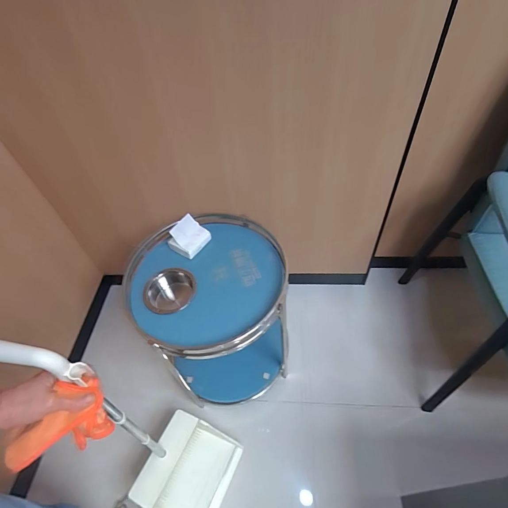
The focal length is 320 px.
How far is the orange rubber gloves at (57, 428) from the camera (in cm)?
45.7
